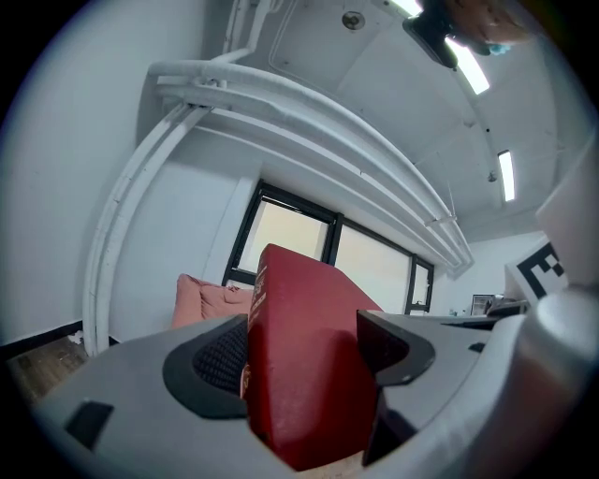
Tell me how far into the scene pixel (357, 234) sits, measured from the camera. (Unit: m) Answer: 1.632 meters
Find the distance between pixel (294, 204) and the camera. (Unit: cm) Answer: 134.2 centimeters
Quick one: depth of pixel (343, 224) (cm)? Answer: 155.2 centimeters
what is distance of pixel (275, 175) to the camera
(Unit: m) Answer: 1.159 meters
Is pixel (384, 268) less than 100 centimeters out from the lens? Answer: no
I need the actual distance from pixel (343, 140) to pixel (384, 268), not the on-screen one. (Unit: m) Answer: 1.597 meters
